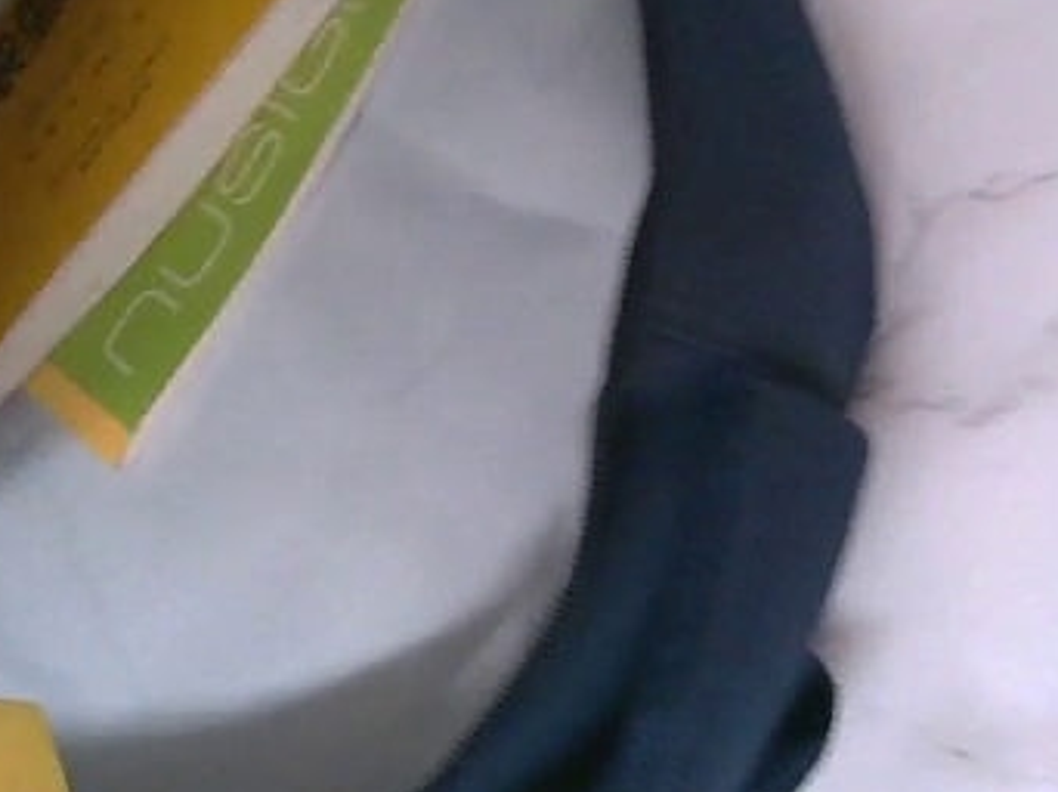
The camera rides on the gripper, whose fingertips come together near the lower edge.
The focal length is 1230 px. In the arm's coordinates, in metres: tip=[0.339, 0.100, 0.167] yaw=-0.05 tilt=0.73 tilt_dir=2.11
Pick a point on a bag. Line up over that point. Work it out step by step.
Bag: pixel (725, 326)
Where the gripper would land: (1021, 591)
Gap right in the image ≈ -0.031 m
Gap up in the image ≈ 0.044 m
Image right, in the arm's axes = (cos(yaw), sin(yaw)) = (cos(-0.05), sin(-0.05)) = (0.999, -0.050)
Image up, in the arm's axes = (-sin(yaw), cos(yaw)) = (0.050, 0.999)
Move = gap right * image right + gap up * image up = -0.031 * (0.999, -0.050) + 0.044 * (0.050, 0.999) = (-0.029, 0.046) m
Goal = tip + move = (0.339, 0.100) + (-0.029, 0.046) = (0.310, 0.146) m
Length of the move = sqrt((-0.029)^2 + 0.046^2) = 0.054 m
Lined up already (within 0.02 m)? 0.054 >= 0.02, so no
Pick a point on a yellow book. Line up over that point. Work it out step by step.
Yellow book: pixel (94, 94)
Where the gripper would land: (1021, 591)
Gap right in the image ≈ -0.199 m
Gap up in the image ≈ 0.109 m
Image right, in the arm's axes = (cos(yaw), sin(yaw)) = (cos(-0.05), sin(-0.05)) = (0.999, -0.050)
Image up, in the arm's axes = (-sin(yaw), cos(yaw)) = (0.050, 0.999)
Move = gap right * image right + gap up * image up = -0.199 * (0.999, -0.050) + 0.109 * (0.050, 0.999) = (-0.193, 0.119) m
Goal = tip + move = (0.339, 0.100) + (-0.193, 0.119) = (0.146, 0.219) m
Length of the move = sqrt((-0.193)^2 + 0.119^2) = 0.227 m
Lined up already (within 0.02 m)? 0.227 >= 0.02, so no
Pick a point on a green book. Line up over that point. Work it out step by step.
Green book: pixel (252, 239)
Where the gripper would land: (1021, 591)
Gap right in the image ≈ -0.163 m
Gap up in the image ≈ 0.074 m
Image right, in the arm's axes = (cos(yaw), sin(yaw)) = (cos(-0.05), sin(-0.05)) = (0.999, -0.050)
Image up, in the arm's axes = (-sin(yaw), cos(yaw)) = (0.050, 0.999)
Move = gap right * image right + gap up * image up = -0.163 * (0.999, -0.050) + 0.074 * (0.050, 0.999) = (-0.159, 0.082) m
Goal = tip + move = (0.339, 0.100) + (-0.159, 0.082) = (0.180, 0.182) m
Length of the move = sqrt((-0.159)^2 + 0.082^2) = 0.179 m
Lined up already (within 0.02 m)? 0.179 >= 0.02, so no
